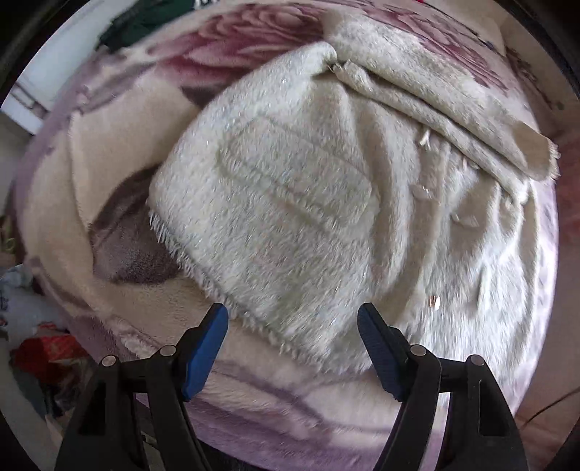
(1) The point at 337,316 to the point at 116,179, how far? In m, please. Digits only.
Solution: 0.275
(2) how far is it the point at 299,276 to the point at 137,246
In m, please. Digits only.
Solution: 0.168
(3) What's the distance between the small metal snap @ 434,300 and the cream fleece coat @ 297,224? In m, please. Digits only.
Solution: 0.162
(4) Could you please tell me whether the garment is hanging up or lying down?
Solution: The garment is lying down, spread out on the fabric below it.
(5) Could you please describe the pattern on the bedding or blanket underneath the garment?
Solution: It has a large floral pattern in purplish and cream tones.
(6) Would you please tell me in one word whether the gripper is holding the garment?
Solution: No
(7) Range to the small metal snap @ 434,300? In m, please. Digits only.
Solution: 0.191
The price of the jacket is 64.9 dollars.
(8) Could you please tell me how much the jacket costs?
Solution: The jacket costs 64.9 dollars.
